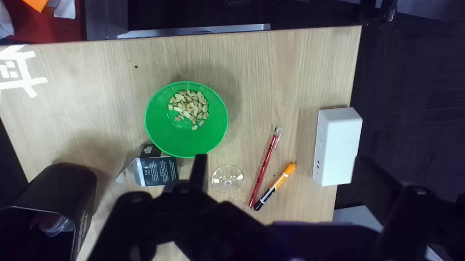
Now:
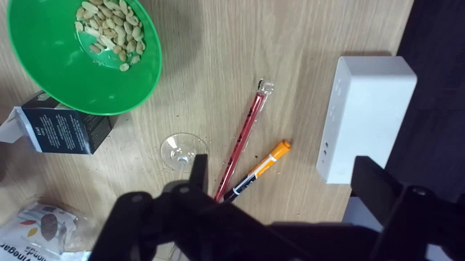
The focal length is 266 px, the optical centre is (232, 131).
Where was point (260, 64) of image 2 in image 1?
[274, 118]
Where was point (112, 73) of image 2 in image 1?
[187, 132]
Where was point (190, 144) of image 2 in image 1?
[231, 172]
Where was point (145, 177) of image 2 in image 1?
hidden
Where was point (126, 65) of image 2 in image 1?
[196, 126]
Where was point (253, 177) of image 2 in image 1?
[273, 189]
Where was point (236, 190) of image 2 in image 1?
[262, 200]
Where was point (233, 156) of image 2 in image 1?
[260, 176]
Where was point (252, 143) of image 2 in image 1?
[271, 166]
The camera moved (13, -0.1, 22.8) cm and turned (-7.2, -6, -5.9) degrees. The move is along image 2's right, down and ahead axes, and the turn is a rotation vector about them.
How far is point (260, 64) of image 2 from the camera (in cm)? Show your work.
Same point in image 1: (274, 118)
Lens distortion: small
Without the rotation = (274, 118) rotated by (7.2, 6, 5.9) degrees = (307, 89)
Disparity in x = 307 - 260 = 47 px
Pixels from centre = 307 - 232 = 75 px
Depth = (focal length * move right - pixels from centre * move ahead) / disparity = (266 * 13 - 75 * 22.8) / 47 = (3458 - 1710) / 47 = 1748 / 47 = 37.2 cm
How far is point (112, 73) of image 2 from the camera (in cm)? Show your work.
Same point in image 1: (187, 132)
Lens distortion: small
Without the rotation = (187, 132) rotated by (7.2, 6, 5.9) degrees = (217, 95)
Disparity in x = 217 - 112 = 105 px
Pixels from centre = 217 - 232 = -15 px
Depth = (focal length * move right - pixels from centre * move ahead) / disparity = (266 * 13 - (-15) * 22.8) / 105 = (3458 - (-342)) / 105 = 3800 / 105 = 36.2 cm
